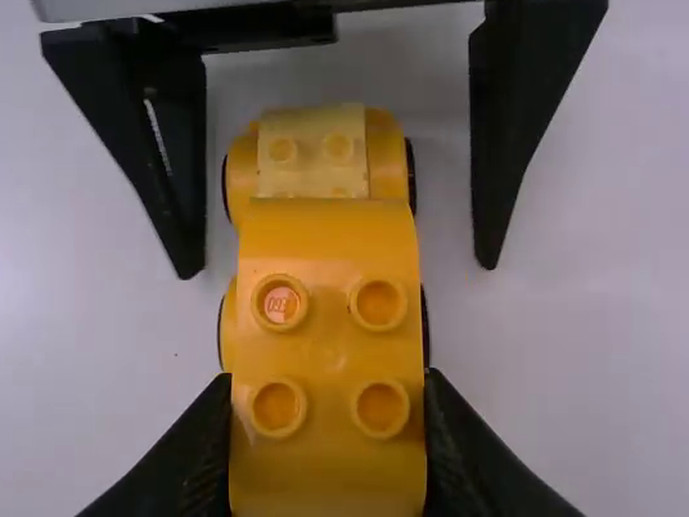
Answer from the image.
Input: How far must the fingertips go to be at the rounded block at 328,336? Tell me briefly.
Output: Around 2.0 centimetres to the rounded block at 328,336.
